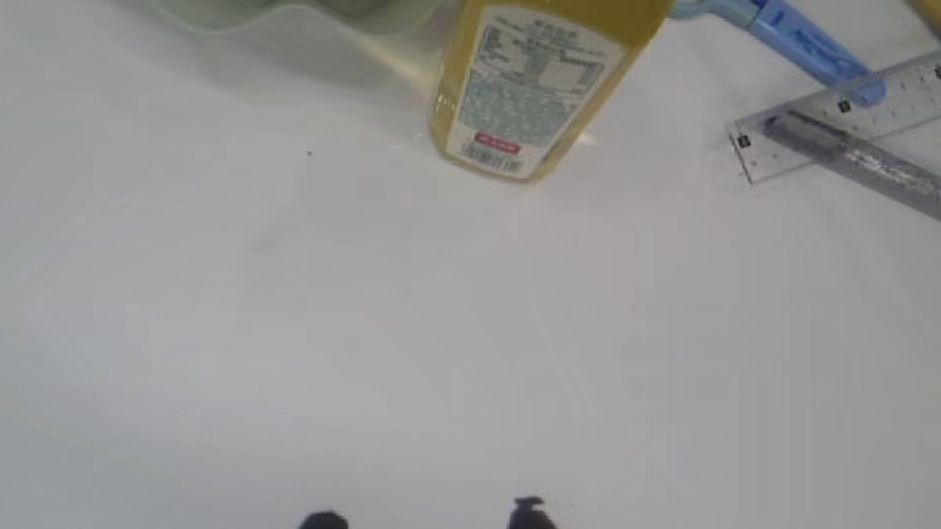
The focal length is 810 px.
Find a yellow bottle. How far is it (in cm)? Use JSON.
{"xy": [538, 57], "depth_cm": 24.6}
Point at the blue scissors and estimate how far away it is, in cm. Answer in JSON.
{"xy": [817, 53], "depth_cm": 36.5}
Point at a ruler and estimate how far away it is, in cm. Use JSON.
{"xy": [910, 106], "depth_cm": 37.3}
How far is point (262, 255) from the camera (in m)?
0.336
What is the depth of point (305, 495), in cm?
32.8
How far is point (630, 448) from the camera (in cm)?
34.4
